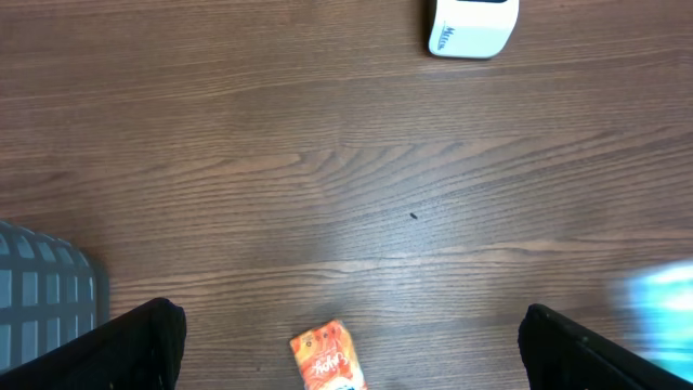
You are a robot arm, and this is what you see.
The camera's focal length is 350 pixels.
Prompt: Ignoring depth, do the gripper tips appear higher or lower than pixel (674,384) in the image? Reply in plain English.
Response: In the image, the gripper tips appear higher than pixel (674,384).

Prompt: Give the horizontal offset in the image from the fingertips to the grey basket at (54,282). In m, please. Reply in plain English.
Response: To line the gripper up with the grey basket at (54,282), it needs to move 0.220 m left.

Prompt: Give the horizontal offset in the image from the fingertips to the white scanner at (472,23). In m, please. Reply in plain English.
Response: To line the gripper up with the white scanner at (472,23), it needs to move 0.135 m right.

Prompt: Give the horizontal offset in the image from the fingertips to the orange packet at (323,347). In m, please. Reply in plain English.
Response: To line the gripper up with the orange packet at (323,347), it needs to move 0.023 m left.

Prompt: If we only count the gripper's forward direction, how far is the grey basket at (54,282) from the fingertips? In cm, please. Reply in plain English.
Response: The grey basket at (54,282) lies ahead of the gripper tips, along the gripper axis, by 13.5 cm.

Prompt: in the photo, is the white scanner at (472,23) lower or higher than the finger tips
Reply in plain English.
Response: In the photo, the white scanner at (472,23) appears higher than the finger tips.

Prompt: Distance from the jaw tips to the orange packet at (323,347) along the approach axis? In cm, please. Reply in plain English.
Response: Looking down the gripper's axis, the fingertips are behind the orange packet at (323,347) by 15.8 cm.

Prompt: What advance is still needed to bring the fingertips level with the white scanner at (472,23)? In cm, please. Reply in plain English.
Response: Along the tool axis, the white scanner at (472,23) sits beyond the tool tip by 35.5 cm.

